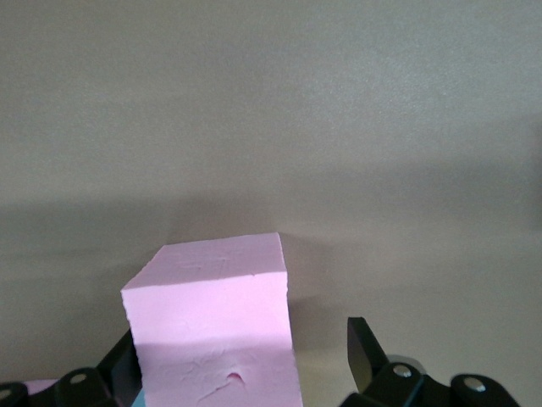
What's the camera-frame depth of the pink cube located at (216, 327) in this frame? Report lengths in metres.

0.120 m

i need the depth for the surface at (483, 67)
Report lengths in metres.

0.171 m

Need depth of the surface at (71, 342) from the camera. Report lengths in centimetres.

18.1 cm

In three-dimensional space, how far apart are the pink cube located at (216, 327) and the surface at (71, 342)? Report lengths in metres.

0.114 m

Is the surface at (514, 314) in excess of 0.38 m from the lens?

no

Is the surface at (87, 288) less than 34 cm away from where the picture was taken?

yes

